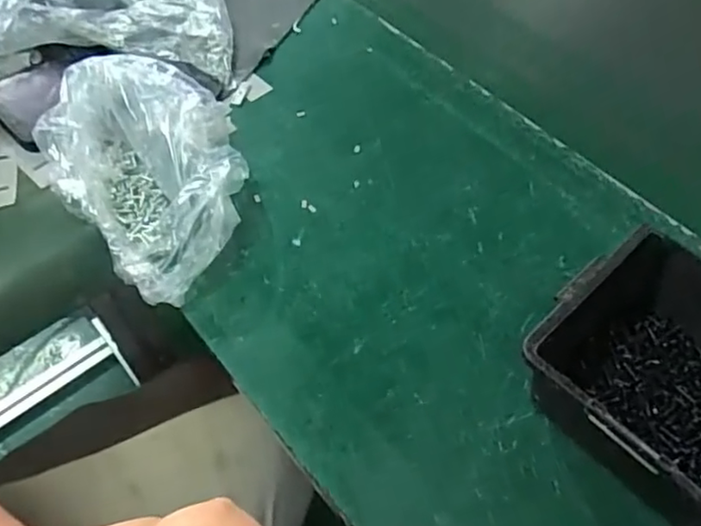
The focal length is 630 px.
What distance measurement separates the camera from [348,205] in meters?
0.42

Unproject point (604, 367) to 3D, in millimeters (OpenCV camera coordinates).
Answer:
(139, 57, 348)

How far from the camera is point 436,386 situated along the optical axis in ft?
1.15

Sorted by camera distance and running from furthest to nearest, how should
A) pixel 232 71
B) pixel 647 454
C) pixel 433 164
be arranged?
pixel 232 71 → pixel 433 164 → pixel 647 454

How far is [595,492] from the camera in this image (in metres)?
0.32

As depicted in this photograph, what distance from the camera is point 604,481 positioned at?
32.3cm

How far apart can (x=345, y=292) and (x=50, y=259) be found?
0.19 meters

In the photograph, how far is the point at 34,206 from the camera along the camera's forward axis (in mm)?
410

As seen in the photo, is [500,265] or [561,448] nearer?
[561,448]

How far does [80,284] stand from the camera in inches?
15.39

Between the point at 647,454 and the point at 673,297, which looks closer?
the point at 647,454

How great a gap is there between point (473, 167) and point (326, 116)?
4.57 inches

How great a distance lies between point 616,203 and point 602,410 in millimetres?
195

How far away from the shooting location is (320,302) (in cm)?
38.0

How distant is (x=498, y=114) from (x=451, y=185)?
8.6 centimetres

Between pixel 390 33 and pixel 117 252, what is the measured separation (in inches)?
11.71

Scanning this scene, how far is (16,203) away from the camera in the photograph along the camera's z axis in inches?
16.11

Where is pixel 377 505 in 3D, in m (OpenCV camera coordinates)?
(0.013, 0.121, 0.317)

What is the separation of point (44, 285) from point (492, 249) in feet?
0.93

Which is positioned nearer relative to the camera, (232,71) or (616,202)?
(616,202)

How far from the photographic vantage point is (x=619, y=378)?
345mm

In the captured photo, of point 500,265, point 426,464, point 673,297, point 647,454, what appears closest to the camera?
point 647,454

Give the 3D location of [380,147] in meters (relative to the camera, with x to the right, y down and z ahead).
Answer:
(0.022, -0.084, 0.455)
